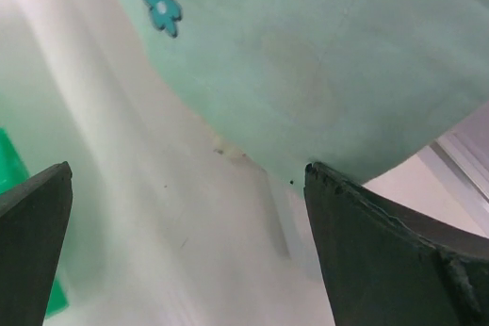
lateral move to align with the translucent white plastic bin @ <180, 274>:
left: 0.004m
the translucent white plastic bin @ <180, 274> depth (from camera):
0.205m
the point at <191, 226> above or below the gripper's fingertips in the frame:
below
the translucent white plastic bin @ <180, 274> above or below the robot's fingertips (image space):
below
